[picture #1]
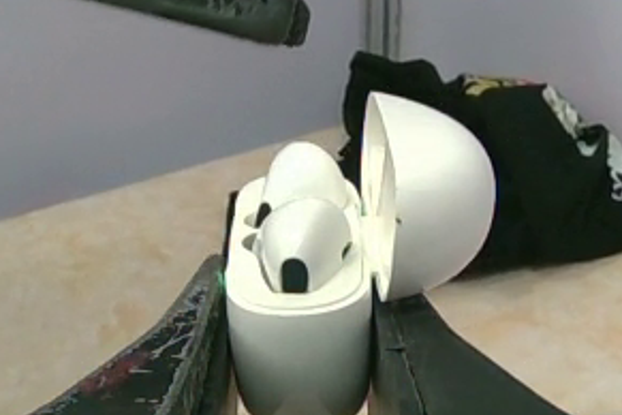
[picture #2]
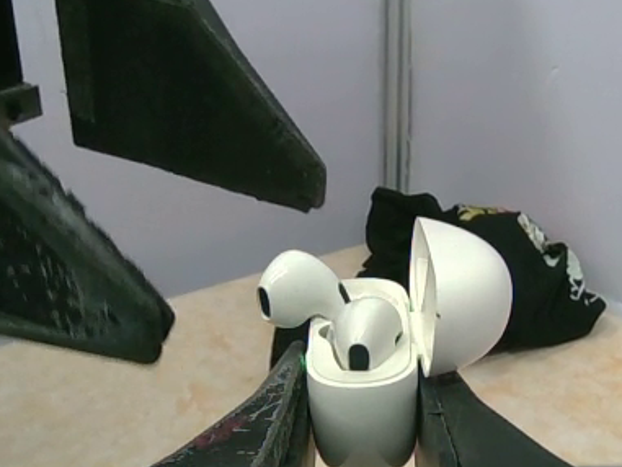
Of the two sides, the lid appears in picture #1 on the right.
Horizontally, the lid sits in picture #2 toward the right.
